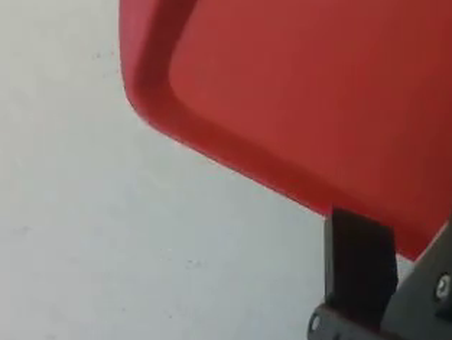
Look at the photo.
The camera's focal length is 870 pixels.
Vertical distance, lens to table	357mm
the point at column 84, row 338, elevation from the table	0mm
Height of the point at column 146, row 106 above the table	16mm
